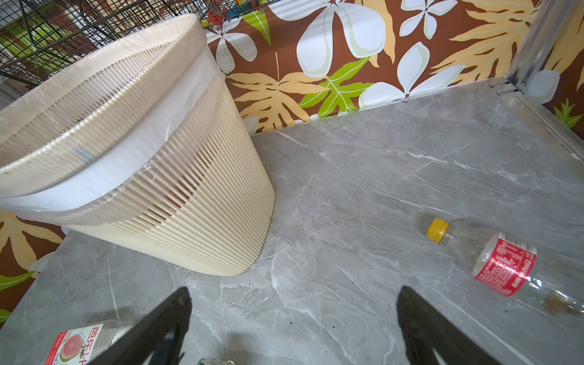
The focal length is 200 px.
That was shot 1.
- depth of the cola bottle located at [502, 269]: 22 centimetres
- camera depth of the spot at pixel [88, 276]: 47 centimetres
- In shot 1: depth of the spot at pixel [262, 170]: 38 centimetres
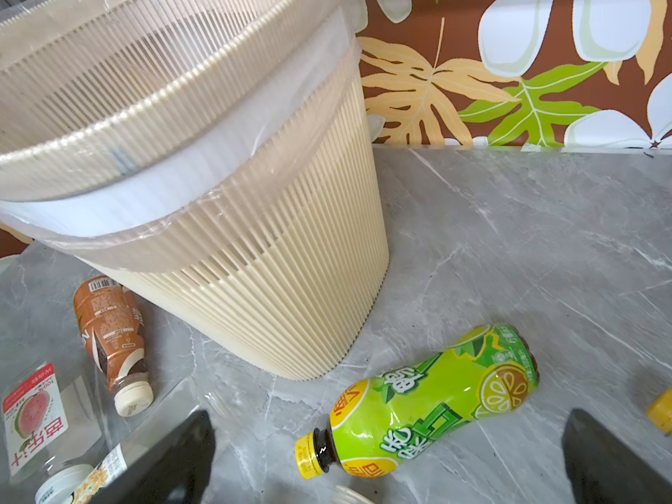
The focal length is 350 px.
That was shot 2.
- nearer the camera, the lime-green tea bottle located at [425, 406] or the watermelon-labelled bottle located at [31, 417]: The lime-green tea bottle
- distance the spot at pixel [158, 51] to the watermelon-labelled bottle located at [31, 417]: 36 centimetres
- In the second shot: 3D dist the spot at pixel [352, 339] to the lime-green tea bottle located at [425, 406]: 12 centimetres
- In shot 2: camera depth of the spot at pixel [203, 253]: 19 centimetres
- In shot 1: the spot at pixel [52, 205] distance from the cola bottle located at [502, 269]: 42 centimetres
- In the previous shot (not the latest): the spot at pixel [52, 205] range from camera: 15 centimetres
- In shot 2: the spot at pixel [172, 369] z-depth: 44 centimetres
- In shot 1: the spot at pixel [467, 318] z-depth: 25 centimetres
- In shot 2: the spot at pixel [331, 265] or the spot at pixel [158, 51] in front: The spot at pixel [331, 265]
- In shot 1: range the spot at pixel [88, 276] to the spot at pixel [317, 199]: 55 centimetres
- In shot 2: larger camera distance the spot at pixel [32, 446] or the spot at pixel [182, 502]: The spot at pixel [32, 446]
